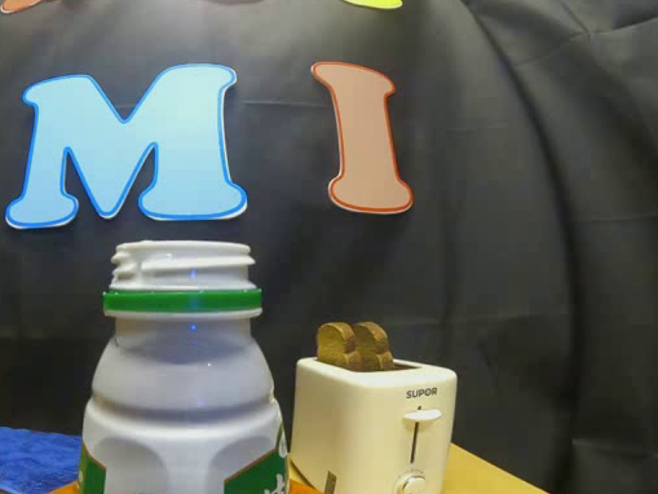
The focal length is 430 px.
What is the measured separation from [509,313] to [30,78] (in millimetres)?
899

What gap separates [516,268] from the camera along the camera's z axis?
654 millimetres

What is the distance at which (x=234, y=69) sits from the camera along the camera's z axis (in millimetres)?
606

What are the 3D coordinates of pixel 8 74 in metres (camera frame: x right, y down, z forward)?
(-0.502, -0.376, 0.499)

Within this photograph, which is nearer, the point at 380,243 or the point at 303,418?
the point at 303,418

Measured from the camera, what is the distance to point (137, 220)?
1.650 ft

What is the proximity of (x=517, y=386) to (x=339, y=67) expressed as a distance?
0.657 meters

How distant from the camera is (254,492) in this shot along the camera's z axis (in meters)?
0.073

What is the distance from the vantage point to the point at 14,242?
44.5cm

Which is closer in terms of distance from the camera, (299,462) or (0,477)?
(0,477)

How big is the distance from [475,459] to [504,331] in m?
0.229

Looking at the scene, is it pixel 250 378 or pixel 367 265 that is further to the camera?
pixel 367 265

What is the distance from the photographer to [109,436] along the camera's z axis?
0.066m

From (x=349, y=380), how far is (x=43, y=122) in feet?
1.904

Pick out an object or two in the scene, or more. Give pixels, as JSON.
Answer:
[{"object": "water bottle", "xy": [184, 476]}]

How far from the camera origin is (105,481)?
2.54 inches

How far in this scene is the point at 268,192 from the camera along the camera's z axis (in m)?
0.568

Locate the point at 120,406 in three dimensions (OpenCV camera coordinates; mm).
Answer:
(-40, 37, 69)
